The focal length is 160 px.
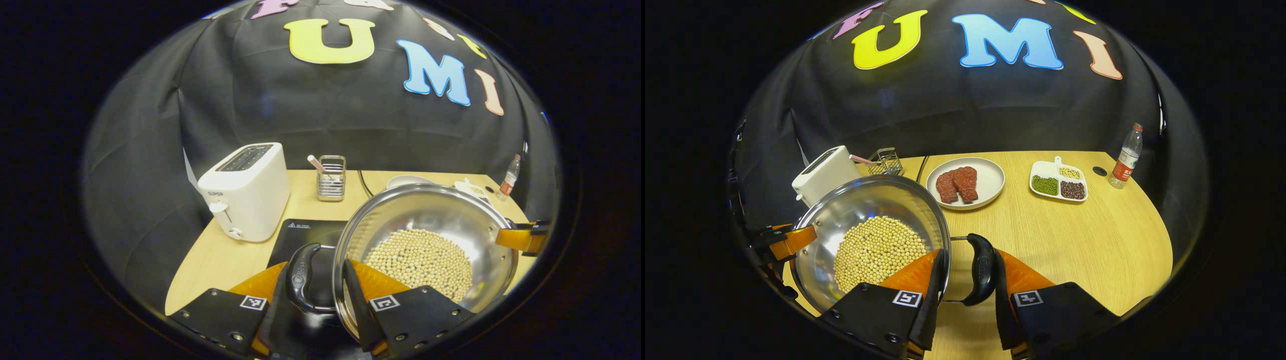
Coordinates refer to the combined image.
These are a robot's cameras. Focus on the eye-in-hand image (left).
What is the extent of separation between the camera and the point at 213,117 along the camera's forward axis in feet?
1.68

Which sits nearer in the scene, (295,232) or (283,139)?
(295,232)

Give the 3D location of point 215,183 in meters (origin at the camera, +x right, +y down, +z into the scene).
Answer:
(-0.187, -0.001, 0.241)

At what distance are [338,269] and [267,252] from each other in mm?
243

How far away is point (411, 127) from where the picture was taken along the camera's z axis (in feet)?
1.78

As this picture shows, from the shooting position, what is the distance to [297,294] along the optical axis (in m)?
0.09

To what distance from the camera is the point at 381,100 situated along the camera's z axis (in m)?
0.50

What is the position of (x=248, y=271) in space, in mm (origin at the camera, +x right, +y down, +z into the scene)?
(-146, 204, 252)

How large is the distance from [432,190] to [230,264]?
0.42m

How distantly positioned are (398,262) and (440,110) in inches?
27.35

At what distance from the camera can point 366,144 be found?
24.07 inches

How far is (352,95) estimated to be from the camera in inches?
19.40

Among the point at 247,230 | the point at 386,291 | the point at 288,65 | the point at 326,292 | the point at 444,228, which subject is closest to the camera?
the point at 386,291

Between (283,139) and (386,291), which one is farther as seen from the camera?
(283,139)

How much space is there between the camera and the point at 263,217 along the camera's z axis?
1.000 feet

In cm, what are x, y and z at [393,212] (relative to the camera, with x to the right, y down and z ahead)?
(10.6, 4.8, 21.3)

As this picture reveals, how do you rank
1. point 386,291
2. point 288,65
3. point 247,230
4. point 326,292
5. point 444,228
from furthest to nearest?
point 288,65 > point 247,230 > point 444,228 > point 326,292 > point 386,291

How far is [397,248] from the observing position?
0.19 meters

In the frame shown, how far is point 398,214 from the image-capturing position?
218mm

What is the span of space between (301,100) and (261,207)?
1.483 feet

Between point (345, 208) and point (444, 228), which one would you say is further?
point (345, 208)

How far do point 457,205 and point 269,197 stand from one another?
37.0 cm

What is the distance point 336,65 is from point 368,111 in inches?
9.31
